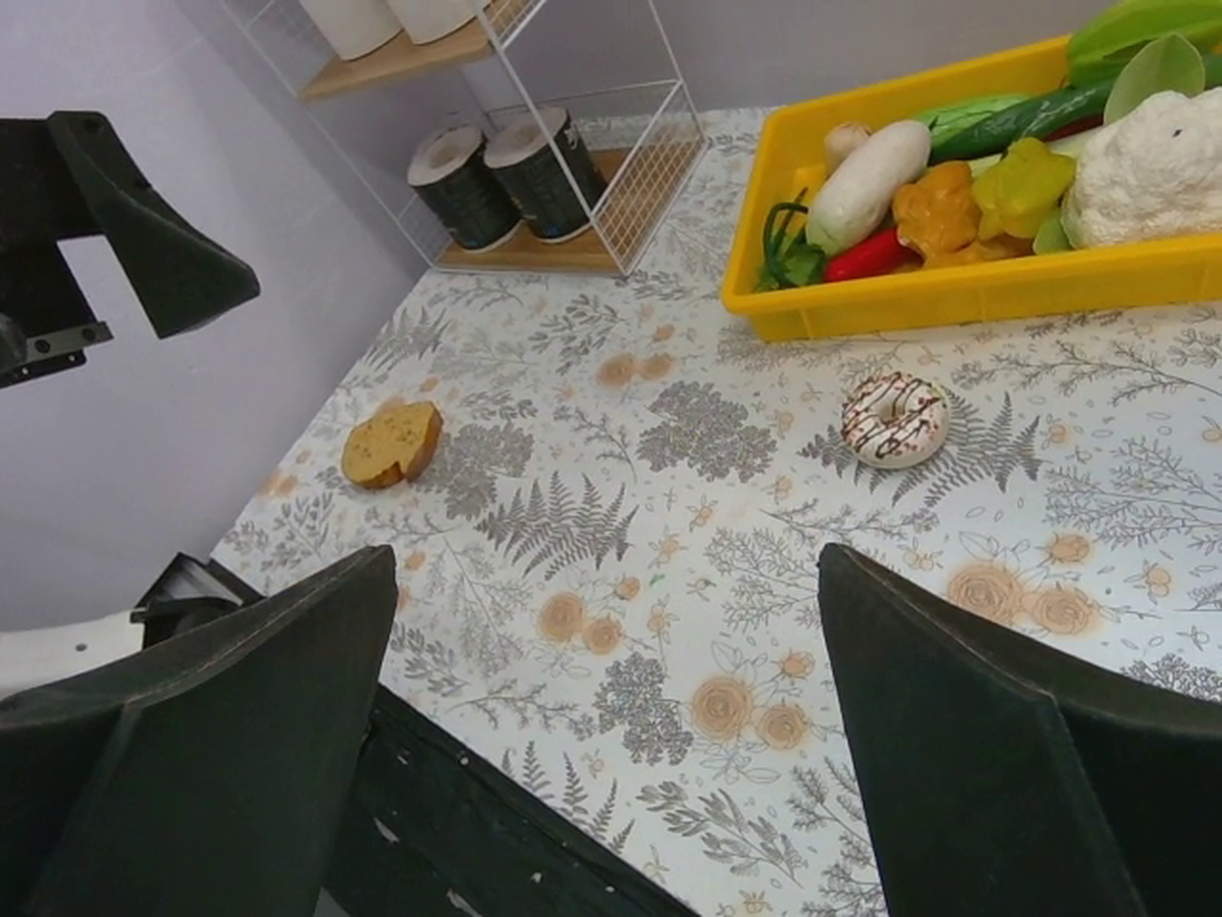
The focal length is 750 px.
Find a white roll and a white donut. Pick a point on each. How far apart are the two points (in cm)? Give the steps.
White roll: pixel (354, 27), depth ≈ 69.1 cm
White donut: pixel (898, 415), depth ≈ 50.8 cm
Gap in the image plane ≈ 57.3 cm
Depth gap = 69.1 − 50.8 = 18.3 cm
Total distance = √(gap in the image plane² + depth gap²) = √(57.3² + 18.3²) = 60.2 cm
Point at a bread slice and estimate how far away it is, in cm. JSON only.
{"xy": [388, 449], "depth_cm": 73.5}
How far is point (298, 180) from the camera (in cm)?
83.8
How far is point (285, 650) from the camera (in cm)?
10.0
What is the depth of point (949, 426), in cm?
51.0
